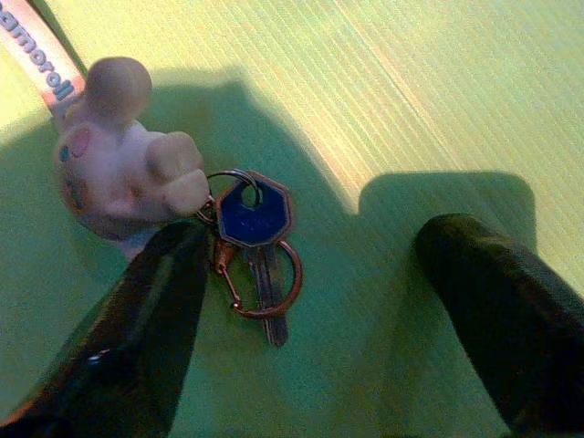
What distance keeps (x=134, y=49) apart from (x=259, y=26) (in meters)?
0.037

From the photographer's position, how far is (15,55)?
0.344ft

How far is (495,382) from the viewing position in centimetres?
7.2

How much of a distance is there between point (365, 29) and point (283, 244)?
64 millimetres

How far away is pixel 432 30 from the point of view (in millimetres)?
101

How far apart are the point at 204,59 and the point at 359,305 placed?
83mm

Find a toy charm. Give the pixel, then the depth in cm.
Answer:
[119, 164], 8.8 cm

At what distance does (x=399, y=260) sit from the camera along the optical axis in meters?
0.102

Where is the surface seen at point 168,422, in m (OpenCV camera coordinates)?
(-0.023, 0.040, 0.071)

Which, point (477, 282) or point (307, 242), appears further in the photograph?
point (307, 242)

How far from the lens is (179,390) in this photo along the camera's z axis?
0.075 meters

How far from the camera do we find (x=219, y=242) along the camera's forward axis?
9.9 cm

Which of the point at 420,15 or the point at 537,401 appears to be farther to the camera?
the point at 420,15

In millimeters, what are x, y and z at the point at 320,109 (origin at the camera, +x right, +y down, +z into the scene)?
(8, -30, 105)

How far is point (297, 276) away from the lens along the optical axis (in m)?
0.102

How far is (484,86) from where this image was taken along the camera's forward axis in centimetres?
10.0
